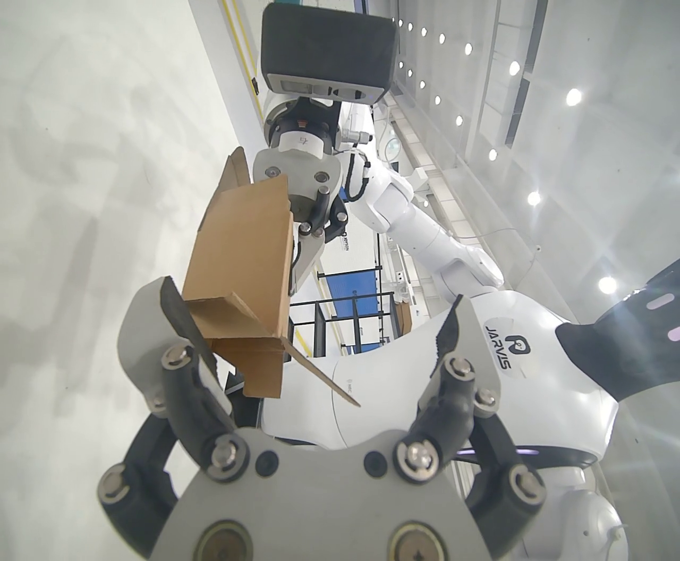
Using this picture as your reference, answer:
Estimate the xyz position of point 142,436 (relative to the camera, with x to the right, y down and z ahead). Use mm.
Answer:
(-57, 47, 76)

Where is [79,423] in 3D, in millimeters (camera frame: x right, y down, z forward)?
(-202, 114, 193)

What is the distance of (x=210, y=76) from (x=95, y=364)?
54.5 centimetres

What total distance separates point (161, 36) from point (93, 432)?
1.655 feet

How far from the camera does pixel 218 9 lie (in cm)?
190.6

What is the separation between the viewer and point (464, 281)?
1.856 ft

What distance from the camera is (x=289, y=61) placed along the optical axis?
11.7 cm

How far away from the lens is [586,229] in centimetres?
300.7

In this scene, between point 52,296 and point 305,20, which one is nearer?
point 305,20

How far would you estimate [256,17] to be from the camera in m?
2.15

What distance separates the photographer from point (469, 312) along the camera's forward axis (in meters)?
0.11

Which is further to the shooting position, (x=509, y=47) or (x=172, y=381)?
(x=509, y=47)

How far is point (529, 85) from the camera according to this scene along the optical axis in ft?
11.09

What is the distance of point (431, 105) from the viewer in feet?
18.19

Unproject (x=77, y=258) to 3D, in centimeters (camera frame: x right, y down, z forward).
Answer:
(-21.6, -2.3, 21.1)

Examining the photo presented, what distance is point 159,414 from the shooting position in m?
0.08

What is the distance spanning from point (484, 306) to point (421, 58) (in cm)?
753.5

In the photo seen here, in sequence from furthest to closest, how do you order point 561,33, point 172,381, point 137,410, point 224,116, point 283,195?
point 561,33, point 224,116, point 137,410, point 283,195, point 172,381

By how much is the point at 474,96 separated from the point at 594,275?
12.002 feet

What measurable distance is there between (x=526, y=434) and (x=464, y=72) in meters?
6.31

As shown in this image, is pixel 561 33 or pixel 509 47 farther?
pixel 509 47

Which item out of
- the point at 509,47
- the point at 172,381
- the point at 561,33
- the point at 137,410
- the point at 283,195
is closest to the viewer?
the point at 172,381

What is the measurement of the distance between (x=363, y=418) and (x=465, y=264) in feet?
1.31
